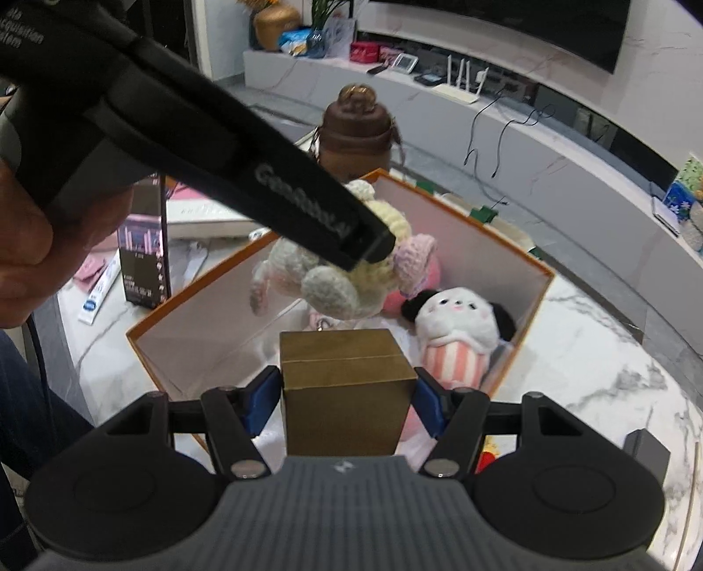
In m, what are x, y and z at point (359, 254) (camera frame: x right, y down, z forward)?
(0.004, -0.011, 0.086)

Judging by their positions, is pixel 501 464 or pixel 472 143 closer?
pixel 501 464

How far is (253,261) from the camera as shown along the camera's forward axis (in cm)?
27.3

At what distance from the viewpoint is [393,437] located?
0.130m

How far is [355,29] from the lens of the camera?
4.757 feet

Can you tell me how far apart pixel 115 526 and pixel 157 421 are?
0.123ft

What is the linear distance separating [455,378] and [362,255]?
208 mm

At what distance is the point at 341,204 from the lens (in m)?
0.074

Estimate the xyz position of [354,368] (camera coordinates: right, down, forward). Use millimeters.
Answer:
(3, 27, 121)

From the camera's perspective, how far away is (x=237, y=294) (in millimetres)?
281

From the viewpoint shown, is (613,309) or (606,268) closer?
(613,309)

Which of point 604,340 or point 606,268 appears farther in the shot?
point 606,268

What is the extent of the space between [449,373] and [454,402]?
0.174 metres

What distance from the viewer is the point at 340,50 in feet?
5.070

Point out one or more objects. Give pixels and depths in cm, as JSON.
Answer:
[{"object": "gold cardboard box", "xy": [344, 382], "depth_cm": 11.4}, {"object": "panda", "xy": [457, 324], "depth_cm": 28.1}, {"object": "doll", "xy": [334, 281], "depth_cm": 16.7}, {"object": "orange-edged box", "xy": [509, 250], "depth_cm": 28.4}]

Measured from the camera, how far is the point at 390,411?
122 millimetres

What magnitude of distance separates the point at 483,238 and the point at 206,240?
0.339 metres

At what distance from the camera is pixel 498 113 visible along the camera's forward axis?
1.107 m
